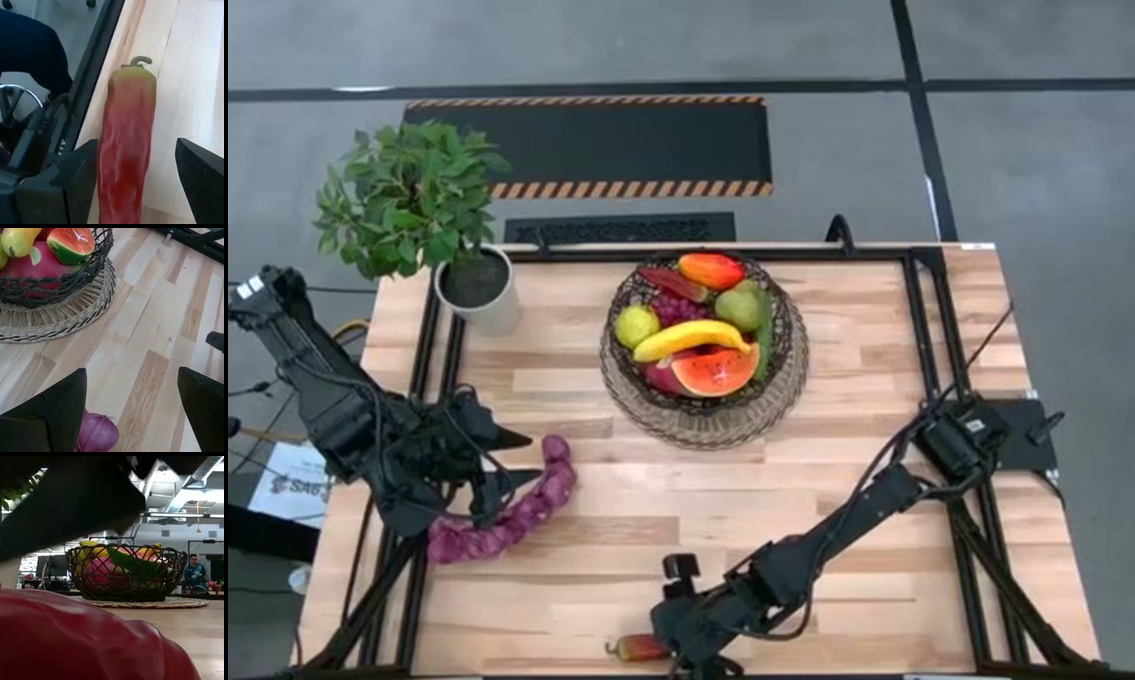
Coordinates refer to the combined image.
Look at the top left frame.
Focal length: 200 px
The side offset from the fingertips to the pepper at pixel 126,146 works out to 0.6 centimeters to the left.
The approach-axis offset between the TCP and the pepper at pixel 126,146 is 1.2 centimeters.
